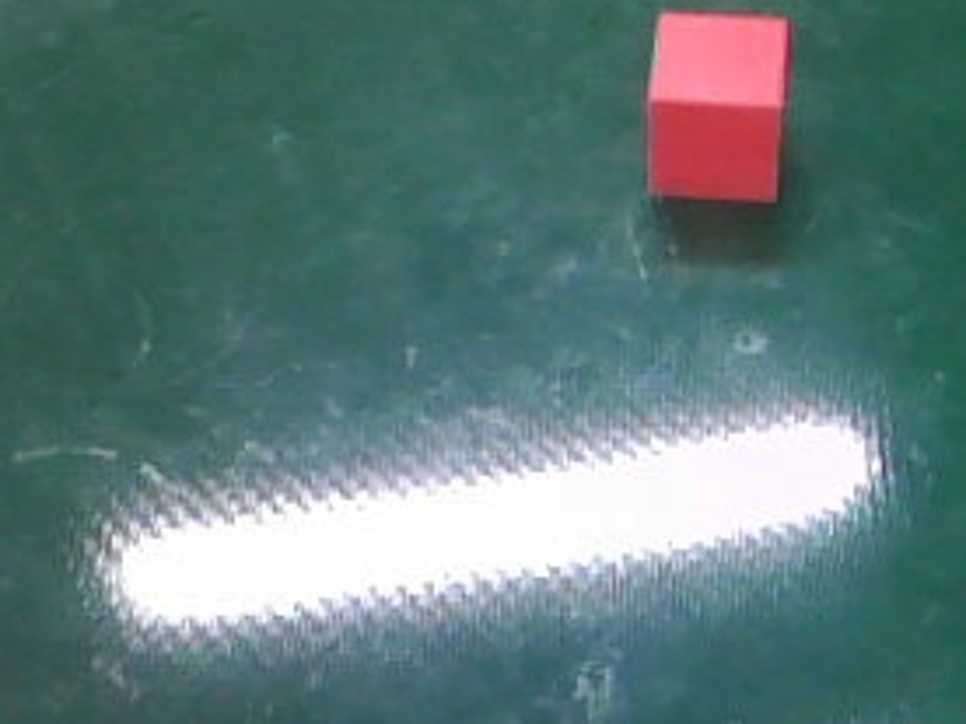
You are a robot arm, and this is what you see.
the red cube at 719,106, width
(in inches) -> About 1.4 inches
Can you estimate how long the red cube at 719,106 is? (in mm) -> About 50 millimeters
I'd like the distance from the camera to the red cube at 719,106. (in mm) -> About 438 millimeters
